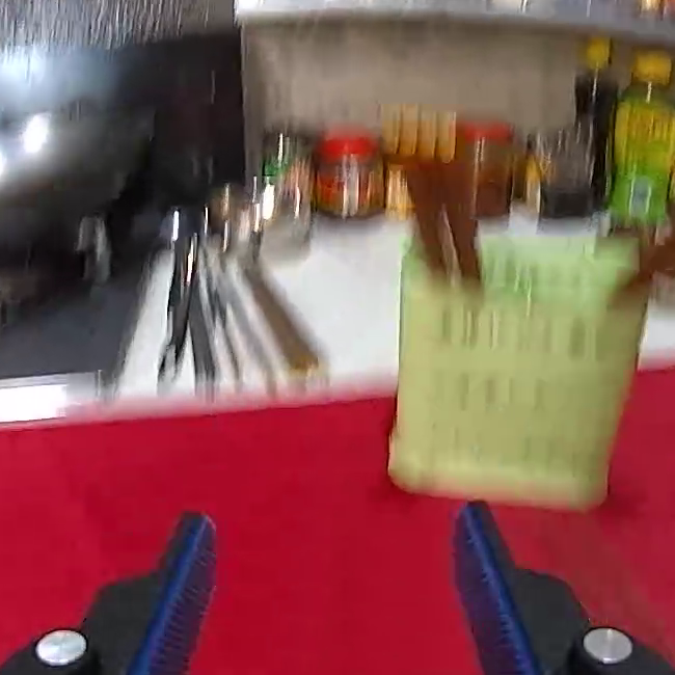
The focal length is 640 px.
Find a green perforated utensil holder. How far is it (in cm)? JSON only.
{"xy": [514, 381], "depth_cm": 34.2}
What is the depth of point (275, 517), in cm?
36.7
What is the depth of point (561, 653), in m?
0.077
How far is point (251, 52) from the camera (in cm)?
73.3
